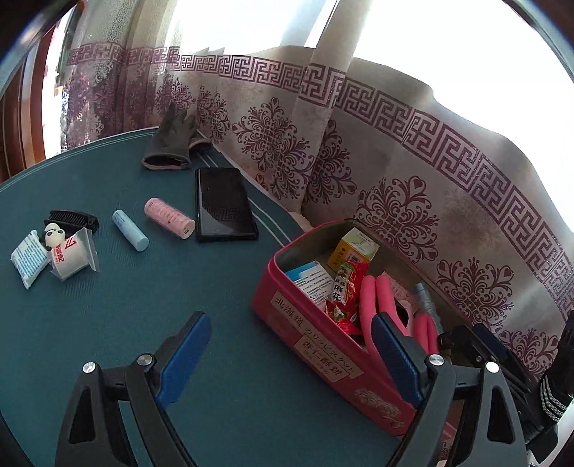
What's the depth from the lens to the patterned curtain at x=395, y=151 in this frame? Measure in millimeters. 217mm
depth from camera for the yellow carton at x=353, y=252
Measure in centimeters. 25.2cm
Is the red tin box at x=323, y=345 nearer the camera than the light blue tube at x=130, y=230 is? yes
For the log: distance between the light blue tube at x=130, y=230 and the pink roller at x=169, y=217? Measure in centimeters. 4.9cm
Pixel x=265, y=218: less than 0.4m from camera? yes
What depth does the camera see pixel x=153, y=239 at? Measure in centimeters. 22.3cm
